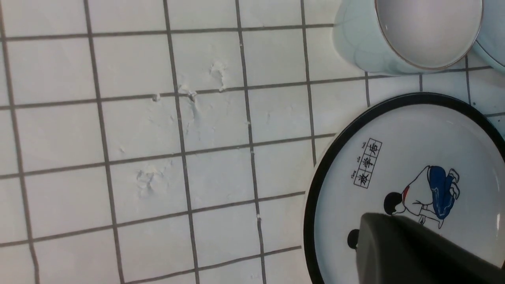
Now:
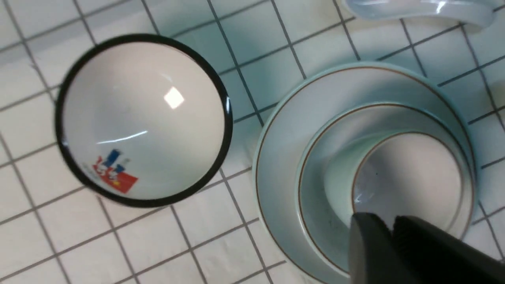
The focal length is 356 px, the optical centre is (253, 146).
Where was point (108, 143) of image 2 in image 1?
out of view
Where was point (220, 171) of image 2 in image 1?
out of view
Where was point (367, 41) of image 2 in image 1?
out of view
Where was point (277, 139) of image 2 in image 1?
out of view
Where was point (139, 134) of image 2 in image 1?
out of view
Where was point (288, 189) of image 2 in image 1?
out of view
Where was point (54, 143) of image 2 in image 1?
out of view
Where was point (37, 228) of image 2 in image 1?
out of view
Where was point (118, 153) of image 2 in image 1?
out of view
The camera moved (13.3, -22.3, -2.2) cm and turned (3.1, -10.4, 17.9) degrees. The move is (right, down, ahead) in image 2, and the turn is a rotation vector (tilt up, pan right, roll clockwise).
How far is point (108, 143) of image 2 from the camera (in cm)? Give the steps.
Match in image 1: out of view, so can't triangulate
Depth by eye ~ 25.1 cm
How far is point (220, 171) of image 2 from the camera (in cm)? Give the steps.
Match in image 1: out of view, so can't triangulate
Depth by eye ~ 28.6 cm
